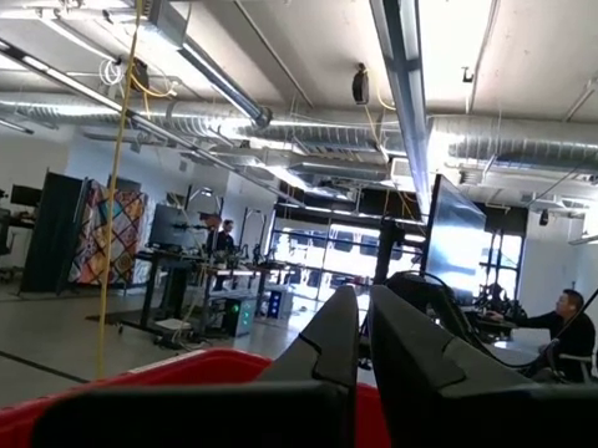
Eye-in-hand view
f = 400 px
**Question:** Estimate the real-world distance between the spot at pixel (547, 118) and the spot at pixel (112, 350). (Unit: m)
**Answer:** 4.56 meters.

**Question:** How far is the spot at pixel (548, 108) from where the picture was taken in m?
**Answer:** 3.59 meters.

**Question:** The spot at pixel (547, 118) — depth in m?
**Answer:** 3.75 meters.

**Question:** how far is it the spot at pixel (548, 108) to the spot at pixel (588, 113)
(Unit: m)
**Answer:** 0.36 meters.

